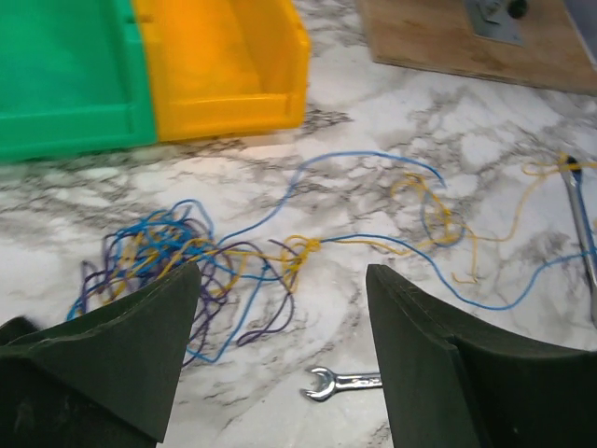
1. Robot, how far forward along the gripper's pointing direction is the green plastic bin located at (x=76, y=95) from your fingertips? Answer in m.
about 0.173 meters
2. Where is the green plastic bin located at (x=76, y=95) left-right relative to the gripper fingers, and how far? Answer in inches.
left: 6.5 inches
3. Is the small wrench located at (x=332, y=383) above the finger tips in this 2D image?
no
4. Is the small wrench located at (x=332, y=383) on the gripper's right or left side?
right
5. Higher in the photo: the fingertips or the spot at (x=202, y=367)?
the fingertips
